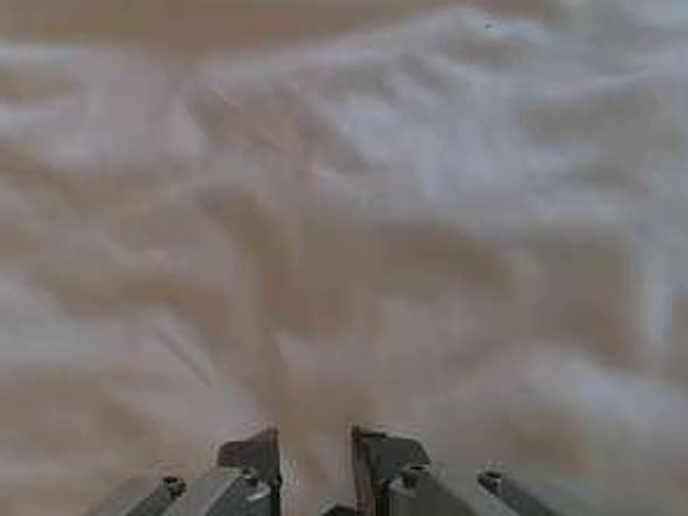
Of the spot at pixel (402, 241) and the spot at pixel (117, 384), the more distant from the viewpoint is the spot at pixel (117, 384).
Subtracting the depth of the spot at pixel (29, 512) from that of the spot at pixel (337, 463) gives -5.9 cm.
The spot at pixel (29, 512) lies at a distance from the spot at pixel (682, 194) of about 27.2 cm.
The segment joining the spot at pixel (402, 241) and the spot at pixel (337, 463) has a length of 7.7 cm.
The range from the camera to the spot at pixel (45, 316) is 38.5 cm.
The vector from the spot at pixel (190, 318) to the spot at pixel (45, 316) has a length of 7.7 cm.
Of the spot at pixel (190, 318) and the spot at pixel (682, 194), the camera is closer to the spot at pixel (682, 194).
